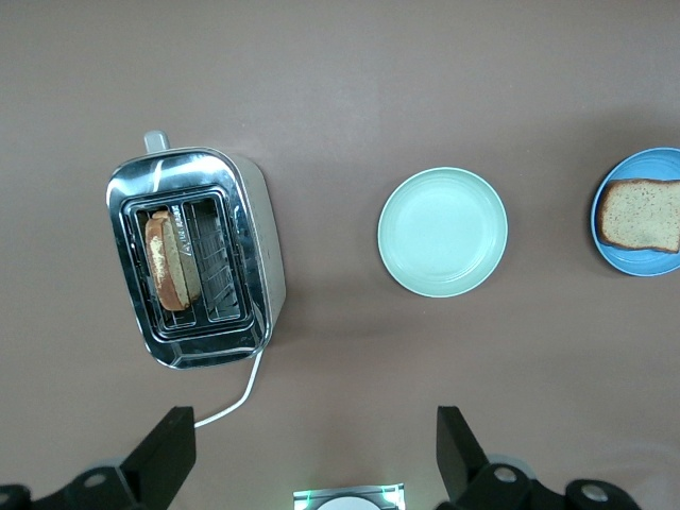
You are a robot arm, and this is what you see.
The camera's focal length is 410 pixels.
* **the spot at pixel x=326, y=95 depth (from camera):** 24 in
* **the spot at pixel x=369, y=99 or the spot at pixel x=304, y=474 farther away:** the spot at pixel x=304, y=474
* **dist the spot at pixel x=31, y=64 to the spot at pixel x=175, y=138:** 9 in
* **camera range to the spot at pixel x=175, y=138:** 24 in
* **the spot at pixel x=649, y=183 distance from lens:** 24 in
